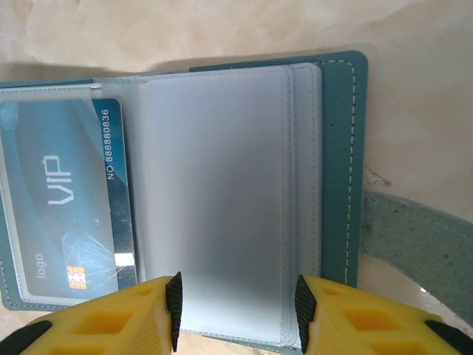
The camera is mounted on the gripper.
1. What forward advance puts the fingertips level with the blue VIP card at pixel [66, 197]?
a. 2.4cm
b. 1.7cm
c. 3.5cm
c
